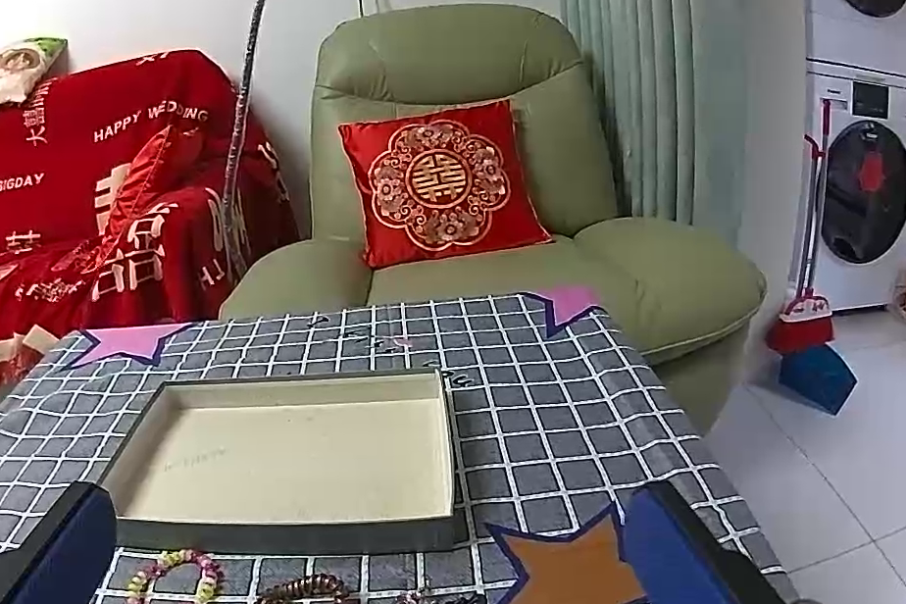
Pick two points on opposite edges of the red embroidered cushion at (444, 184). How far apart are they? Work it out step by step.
Real size ~ 38.0 cm
Edges: (360, 197), (523, 172)
Apparent size = sqrt((523 - 360)**2 + (197 - 172)**2) = 165 px
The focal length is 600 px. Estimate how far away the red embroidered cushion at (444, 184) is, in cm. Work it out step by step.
Depth = focal length * real size / apparent size = 600 * 38.0 / 165 = 138.2 cm
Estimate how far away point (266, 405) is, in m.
0.610
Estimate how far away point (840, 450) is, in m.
1.147
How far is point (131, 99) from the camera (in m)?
1.699
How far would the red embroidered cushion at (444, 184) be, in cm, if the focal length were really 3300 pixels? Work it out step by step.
Depth = focal length * real size / apparent size = 3300 * 38.0 / 165 = 760.0 cm
